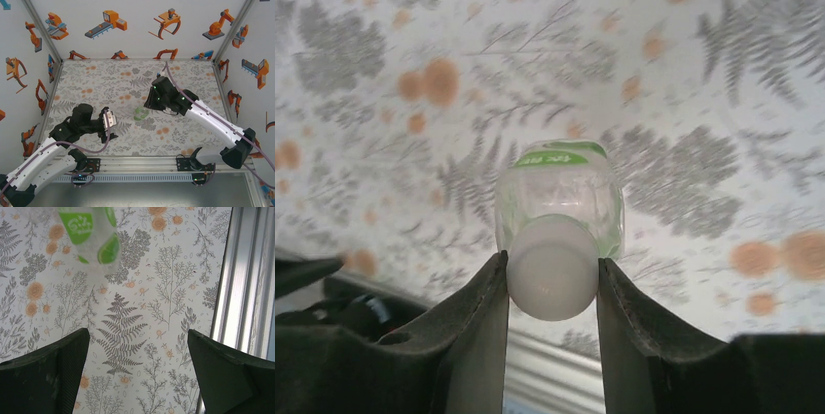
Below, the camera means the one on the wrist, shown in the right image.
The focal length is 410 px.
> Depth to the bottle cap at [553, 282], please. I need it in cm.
I'd estimate 14.0cm.
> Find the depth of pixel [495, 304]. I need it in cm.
Looks like 10.5cm.
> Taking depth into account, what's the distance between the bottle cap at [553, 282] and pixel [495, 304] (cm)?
About 3.8cm apart.
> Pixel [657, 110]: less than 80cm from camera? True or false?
true
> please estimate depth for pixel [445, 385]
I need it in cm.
Estimated at 6.1cm.
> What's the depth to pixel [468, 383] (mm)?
About 76mm from the camera.
